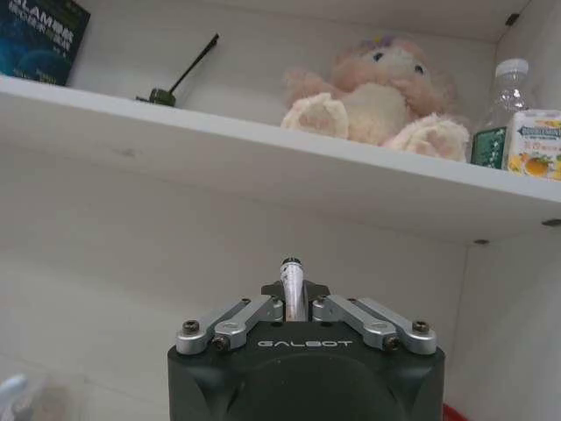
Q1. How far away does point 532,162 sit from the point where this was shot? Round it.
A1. 12 inches

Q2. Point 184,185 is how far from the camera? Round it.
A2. 22 inches

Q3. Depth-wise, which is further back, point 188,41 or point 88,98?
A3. point 188,41

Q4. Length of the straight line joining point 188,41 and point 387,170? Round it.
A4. 19 inches

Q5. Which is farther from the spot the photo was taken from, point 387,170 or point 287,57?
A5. point 287,57

